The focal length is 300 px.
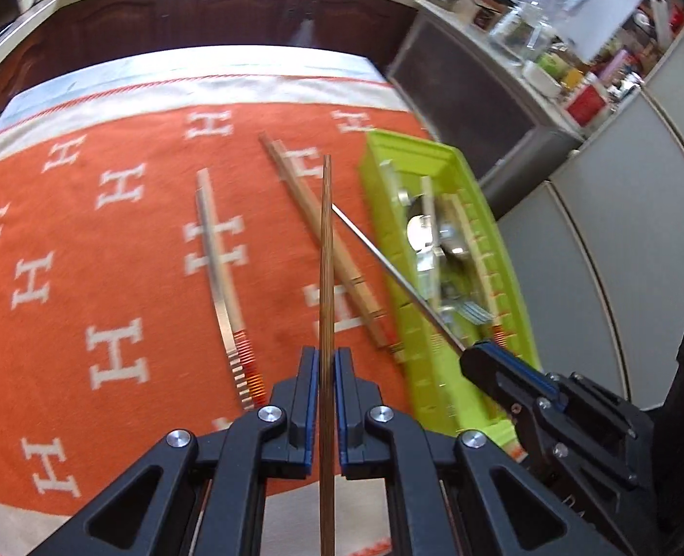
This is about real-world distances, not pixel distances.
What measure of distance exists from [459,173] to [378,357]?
224 mm

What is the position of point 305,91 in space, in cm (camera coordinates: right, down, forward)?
(-4.6, -24.6, 33.9)

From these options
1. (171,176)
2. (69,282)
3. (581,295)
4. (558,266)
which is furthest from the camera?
(558,266)

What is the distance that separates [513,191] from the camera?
0.662m

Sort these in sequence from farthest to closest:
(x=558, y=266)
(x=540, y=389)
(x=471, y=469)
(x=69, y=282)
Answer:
1. (x=558, y=266)
2. (x=69, y=282)
3. (x=540, y=389)
4. (x=471, y=469)

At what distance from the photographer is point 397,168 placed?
319 millimetres

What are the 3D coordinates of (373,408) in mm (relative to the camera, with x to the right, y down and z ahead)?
(10, 38, 82)

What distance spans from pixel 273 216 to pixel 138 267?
120 mm

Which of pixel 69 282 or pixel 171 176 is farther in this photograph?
pixel 171 176

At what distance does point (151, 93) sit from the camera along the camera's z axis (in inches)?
10.25

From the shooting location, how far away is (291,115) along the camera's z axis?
30.8cm

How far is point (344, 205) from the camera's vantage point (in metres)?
0.276

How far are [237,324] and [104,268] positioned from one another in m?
0.118

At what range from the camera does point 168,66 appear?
29.2 centimetres

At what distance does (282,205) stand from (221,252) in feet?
0.230

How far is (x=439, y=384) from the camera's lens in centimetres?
18.7

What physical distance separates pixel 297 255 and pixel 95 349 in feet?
0.578

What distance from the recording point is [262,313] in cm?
21.1

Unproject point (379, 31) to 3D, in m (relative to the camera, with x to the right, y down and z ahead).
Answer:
(0.139, -0.823, 0.749)

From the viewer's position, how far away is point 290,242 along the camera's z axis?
24.1 centimetres

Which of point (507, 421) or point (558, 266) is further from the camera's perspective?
point (558, 266)

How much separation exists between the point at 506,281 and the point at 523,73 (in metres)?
0.649

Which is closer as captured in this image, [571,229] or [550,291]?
[571,229]
